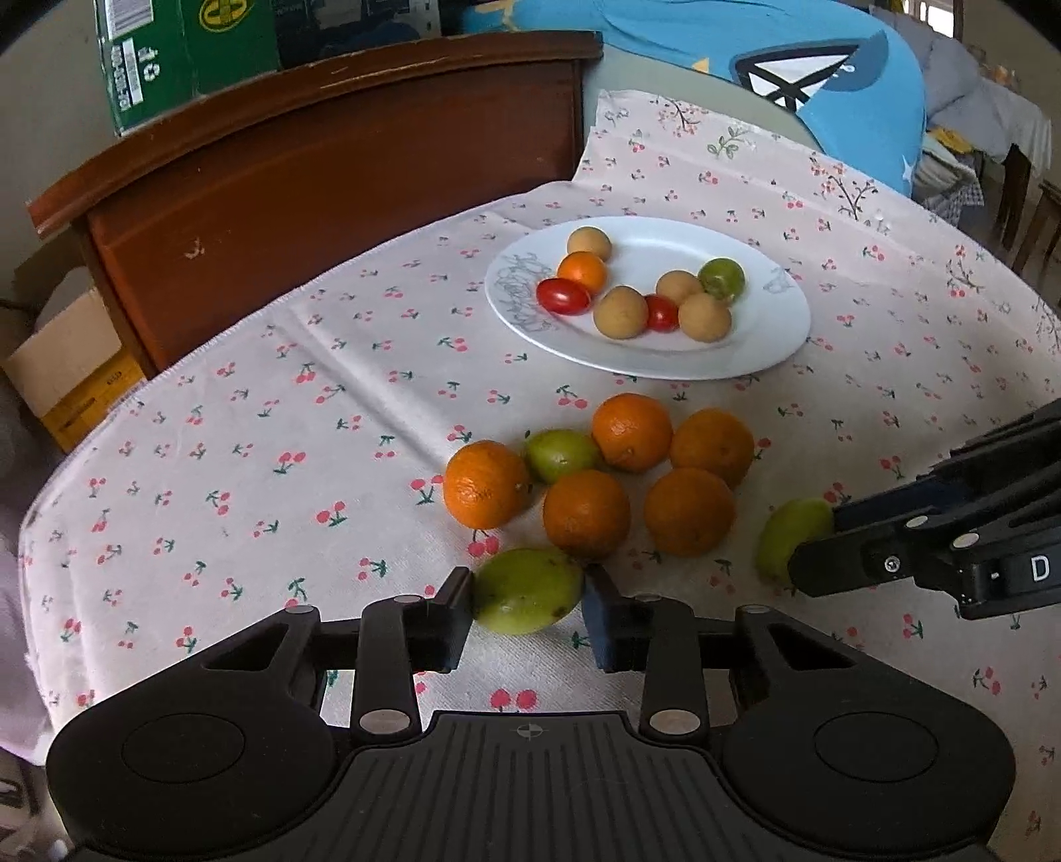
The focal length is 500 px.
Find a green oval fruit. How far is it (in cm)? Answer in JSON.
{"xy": [524, 591], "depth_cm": 14.4}
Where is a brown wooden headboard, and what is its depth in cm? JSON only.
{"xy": [278, 178], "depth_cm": 27.0}
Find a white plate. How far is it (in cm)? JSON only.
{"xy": [771, 315], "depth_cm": 26.7}
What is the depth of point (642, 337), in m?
0.260
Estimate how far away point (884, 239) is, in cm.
28.9
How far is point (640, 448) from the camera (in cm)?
19.0
